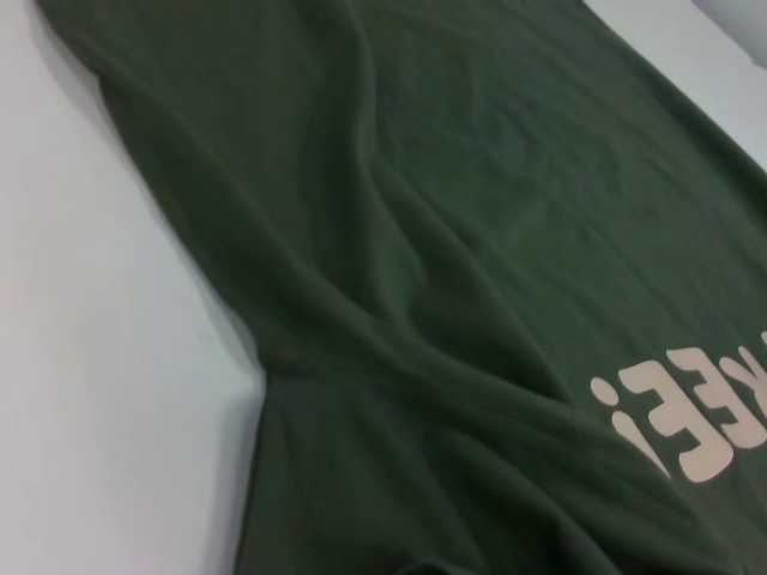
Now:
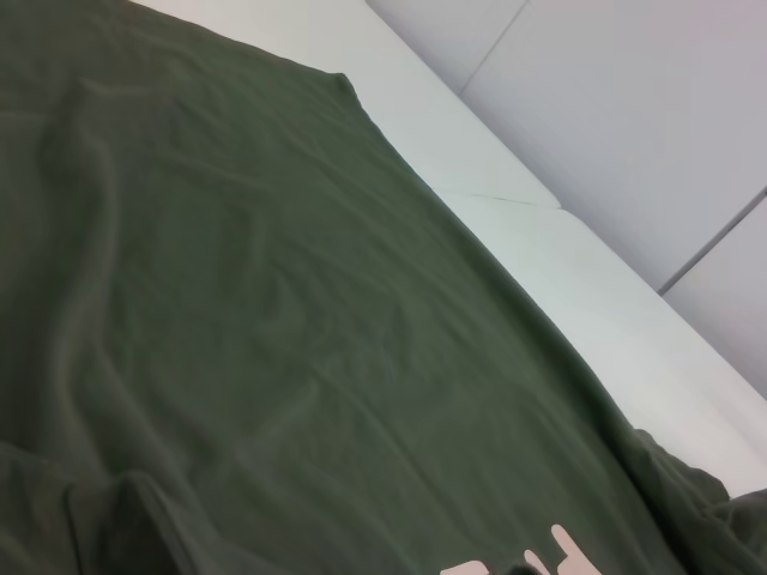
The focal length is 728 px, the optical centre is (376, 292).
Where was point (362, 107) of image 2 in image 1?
out of view
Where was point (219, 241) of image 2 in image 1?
[446, 80]
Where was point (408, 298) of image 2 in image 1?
[612, 136]
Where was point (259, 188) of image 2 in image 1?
[470, 36]
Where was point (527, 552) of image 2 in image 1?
[741, 348]
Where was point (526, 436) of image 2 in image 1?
[733, 260]
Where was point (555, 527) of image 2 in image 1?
[764, 334]
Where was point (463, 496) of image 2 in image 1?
[679, 299]
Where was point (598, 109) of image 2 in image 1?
out of view
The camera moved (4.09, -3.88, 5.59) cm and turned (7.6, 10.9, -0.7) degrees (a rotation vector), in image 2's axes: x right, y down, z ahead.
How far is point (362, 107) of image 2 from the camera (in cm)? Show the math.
Match in image 1: out of view, so can't triangulate
Estimated depth ≈ 70.4 cm
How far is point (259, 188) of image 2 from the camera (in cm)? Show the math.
Match in image 1: (470, 36)
Lens distortion: small
Corrected for the turn = (470, 36) rotated by (-7.6, -10.9, 0.7) degrees = (332, 142)
Parallax in x = 332 − 259 = 73 px
Pixels from centre = 332 − 376 = -44 px
Depth = (focal length × move right − pixels from centre × move ahead) ÷ parallax = (728 × 4.09 − (-44) × 5.59) ÷ 73 = (2977.52 − (-245.96)) ÷ 73 = 3223.48 ÷ 73 = 44.2 cm
